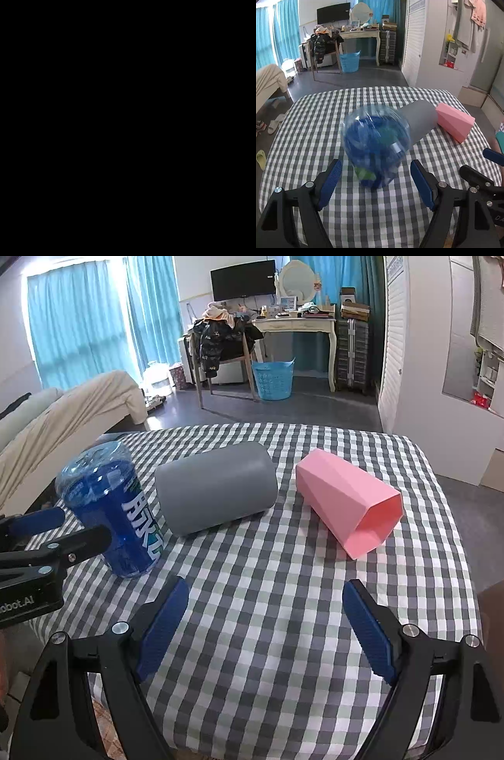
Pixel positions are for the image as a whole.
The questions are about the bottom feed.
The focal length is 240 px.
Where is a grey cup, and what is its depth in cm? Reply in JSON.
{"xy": [216, 493], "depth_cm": 19.7}
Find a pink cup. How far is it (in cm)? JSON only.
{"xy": [348, 501], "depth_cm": 17.0}
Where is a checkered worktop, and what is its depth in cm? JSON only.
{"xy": [266, 624], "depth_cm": 16.6}
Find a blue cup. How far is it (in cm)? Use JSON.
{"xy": [111, 510], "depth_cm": 14.7}
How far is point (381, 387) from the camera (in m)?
1.576
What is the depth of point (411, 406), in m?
0.854
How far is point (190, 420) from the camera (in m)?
1.747
